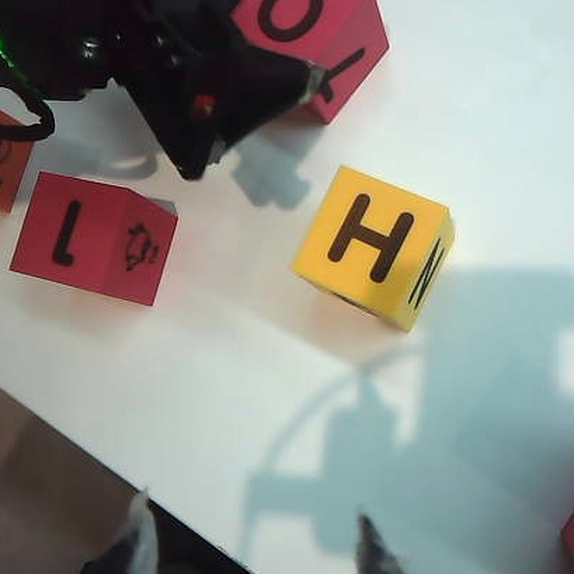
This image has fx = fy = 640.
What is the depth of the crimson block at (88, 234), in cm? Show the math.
True size ≈ 6.8 cm
Edges: (26, 218), (165, 254)
Size in the image = √((165 - 26)² + (254 - 218)²) = 144 px
Distance from the camera = focal length × true size / size in the image = 640 × 6.8 / 144 = 30.2 cm
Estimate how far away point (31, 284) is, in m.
0.360
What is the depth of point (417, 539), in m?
0.282
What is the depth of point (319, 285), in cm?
26.8
